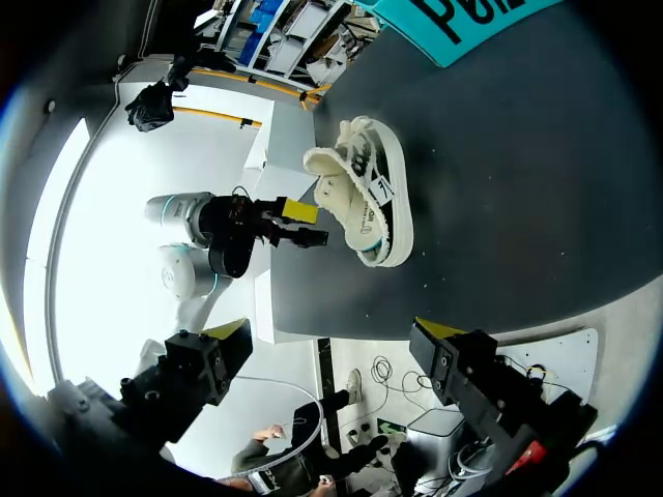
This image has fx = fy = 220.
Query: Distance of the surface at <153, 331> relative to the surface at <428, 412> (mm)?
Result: Going straight from the surface at <428, 412> to the surface at <153, 331> covers 1720 mm.
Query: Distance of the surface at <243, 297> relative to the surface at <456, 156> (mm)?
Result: Going straight from the surface at <456, 156> to the surface at <243, 297> covers 1586 mm.
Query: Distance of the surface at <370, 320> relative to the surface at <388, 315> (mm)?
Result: Going straight from the surface at <388, 315> to the surface at <370, 320> covers 43 mm.
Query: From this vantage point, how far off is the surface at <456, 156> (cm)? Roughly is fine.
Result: The camera sees the surface at <456, 156> at a depth of 23 cm.
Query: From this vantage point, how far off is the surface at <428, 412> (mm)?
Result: Along the camera's viewing axis, the surface at <428, 412> is 733 mm out.
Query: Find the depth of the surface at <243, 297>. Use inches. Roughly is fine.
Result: The distance between the lens and the surface at <243, 297> is 59 in.
